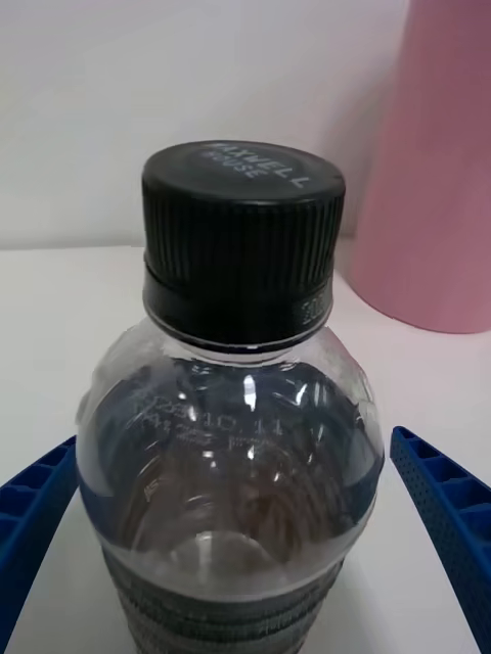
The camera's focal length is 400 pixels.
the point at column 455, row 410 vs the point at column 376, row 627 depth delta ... 10.5 cm
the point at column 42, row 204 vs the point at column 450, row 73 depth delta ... 15.1 cm
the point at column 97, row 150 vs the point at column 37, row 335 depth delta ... 6.4 cm
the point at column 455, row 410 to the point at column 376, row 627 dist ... 15.3 cm
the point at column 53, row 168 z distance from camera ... 37.8 cm
